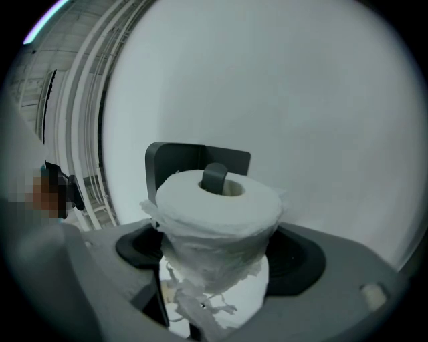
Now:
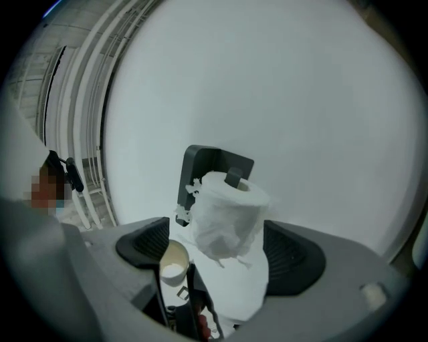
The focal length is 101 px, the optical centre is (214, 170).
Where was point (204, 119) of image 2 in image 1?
[182, 113]
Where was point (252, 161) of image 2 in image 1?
[248, 153]
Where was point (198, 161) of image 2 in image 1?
[163, 160]
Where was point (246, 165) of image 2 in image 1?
[240, 160]
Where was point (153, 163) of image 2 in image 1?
[141, 173]
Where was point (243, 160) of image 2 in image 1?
[235, 154]
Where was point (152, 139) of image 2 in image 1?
[138, 148]
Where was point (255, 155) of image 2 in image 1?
[249, 144]
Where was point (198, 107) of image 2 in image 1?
[175, 102]
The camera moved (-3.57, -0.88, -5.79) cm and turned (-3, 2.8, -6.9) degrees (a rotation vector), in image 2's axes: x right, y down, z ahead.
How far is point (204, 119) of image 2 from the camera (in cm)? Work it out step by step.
Same point in image 1: (182, 113)
Lens distortion: too large to triangulate
Estimated depth ≈ 24.2 cm
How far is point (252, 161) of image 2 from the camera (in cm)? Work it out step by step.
Same point in image 1: (248, 153)
Lens distortion: small
Without the rotation = (248, 153) rotated by (3, -2.8, 6.9) degrees = (245, 152)
Disparity in y = 152 - 161 = -9 px, too small to triangulate
Estimated depth ≈ 21.2 cm
